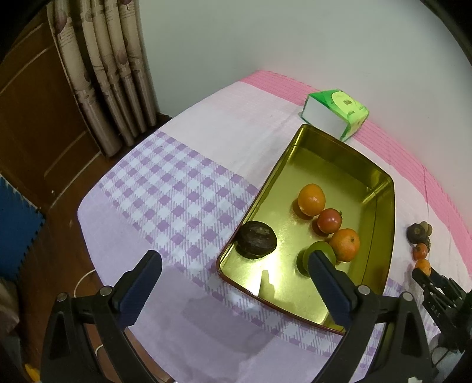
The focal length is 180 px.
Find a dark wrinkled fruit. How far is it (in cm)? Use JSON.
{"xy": [257, 239], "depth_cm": 17.3}
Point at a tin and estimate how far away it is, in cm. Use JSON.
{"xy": [380, 224], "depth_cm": 20.1}
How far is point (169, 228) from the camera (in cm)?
20.3
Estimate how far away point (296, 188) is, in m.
0.240
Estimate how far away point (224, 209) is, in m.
0.219
